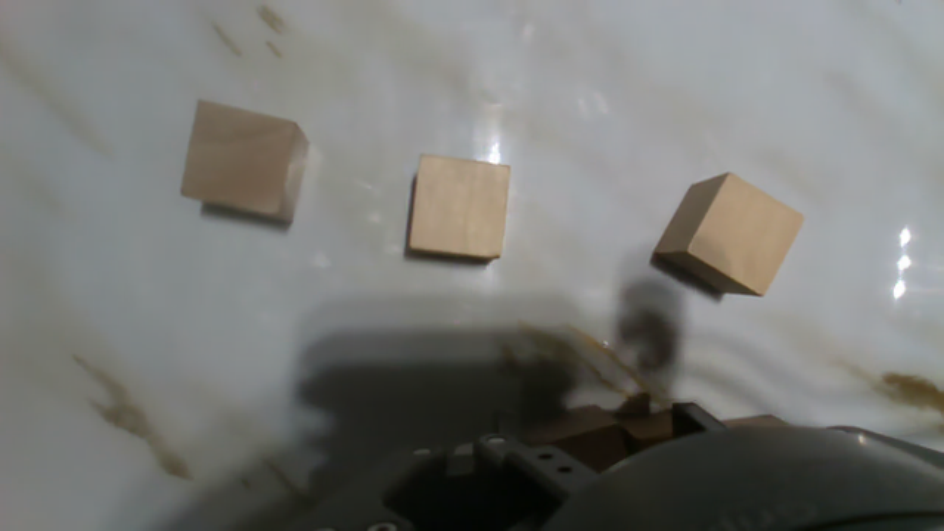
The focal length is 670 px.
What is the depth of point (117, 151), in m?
0.23
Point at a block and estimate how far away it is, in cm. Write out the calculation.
Pixel: (729, 236)
Edge pixels: (678, 206), (781, 262)
Size in pixels = √((781 - 678)² + (262 - 206)²) = 117 px
Physical size ≈ 4.0 cm
Depth = focal length × physical size / size in pixels = 670 × 4.0 / 117 = 22.9 cm
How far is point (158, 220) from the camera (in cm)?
22.9
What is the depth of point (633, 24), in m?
0.24
